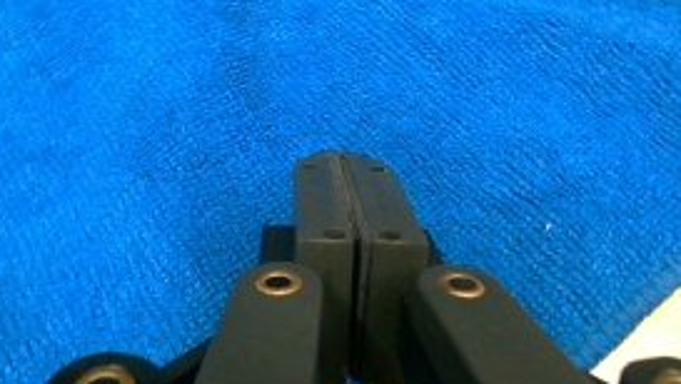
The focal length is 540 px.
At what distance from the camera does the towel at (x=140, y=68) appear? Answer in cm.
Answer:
I'd estimate 15.7 centimetres.
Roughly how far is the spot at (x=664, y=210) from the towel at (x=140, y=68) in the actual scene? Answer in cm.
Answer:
They're about 14.0 centimetres apart.
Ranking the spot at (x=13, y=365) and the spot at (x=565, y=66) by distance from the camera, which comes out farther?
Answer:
The spot at (x=565, y=66) is further.
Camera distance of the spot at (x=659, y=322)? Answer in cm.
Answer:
Depth: 11.0 centimetres.
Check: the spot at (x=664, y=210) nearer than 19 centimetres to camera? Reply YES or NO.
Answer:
YES
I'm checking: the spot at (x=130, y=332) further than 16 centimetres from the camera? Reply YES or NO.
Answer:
NO
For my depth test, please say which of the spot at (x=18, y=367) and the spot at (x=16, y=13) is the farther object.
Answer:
The spot at (x=16, y=13).
